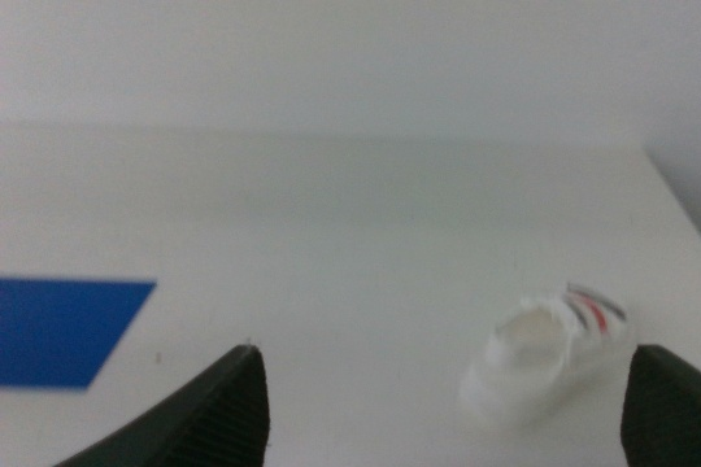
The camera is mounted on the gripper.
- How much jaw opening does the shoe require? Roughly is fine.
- 2 in.
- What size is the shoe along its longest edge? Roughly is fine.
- 4 in.
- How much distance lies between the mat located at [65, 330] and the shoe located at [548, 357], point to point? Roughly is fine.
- 11 in.
